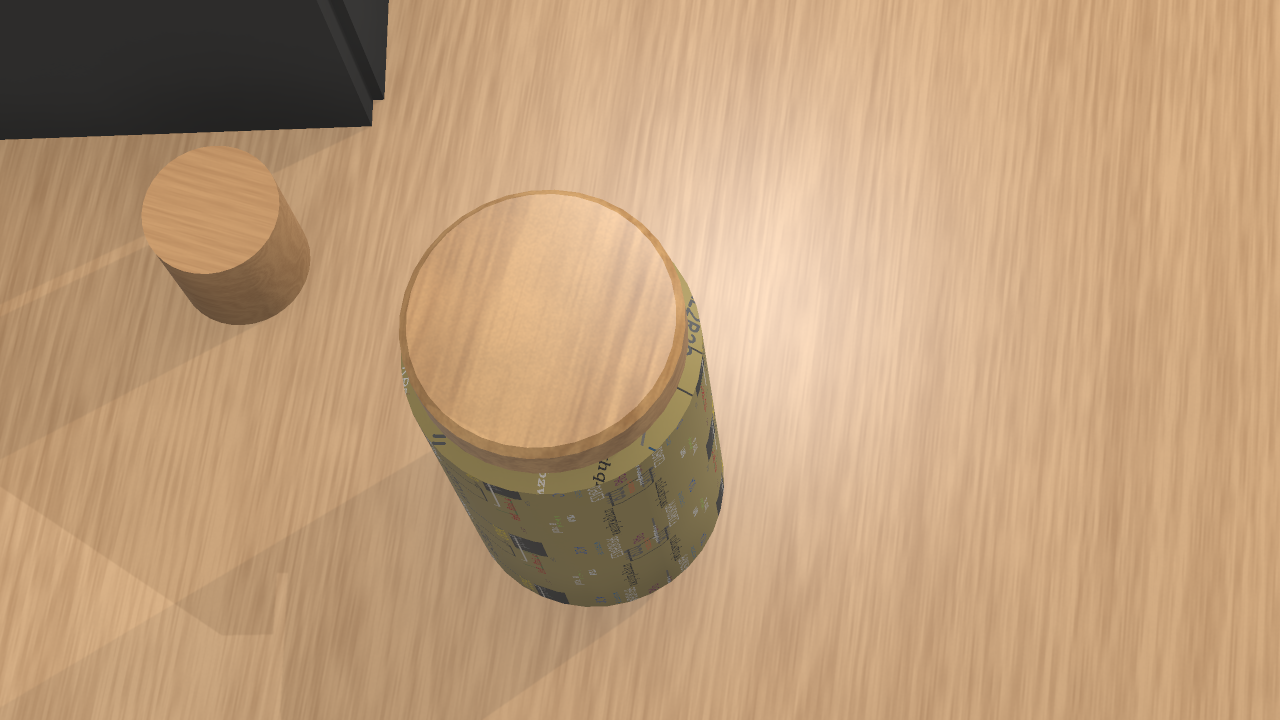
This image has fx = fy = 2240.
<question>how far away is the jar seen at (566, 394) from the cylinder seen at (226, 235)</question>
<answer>roughly 0.166 metres</answer>
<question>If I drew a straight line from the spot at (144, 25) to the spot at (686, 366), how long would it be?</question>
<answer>roughly 0.204 metres</answer>
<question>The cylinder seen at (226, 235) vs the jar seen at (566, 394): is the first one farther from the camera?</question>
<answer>yes</answer>
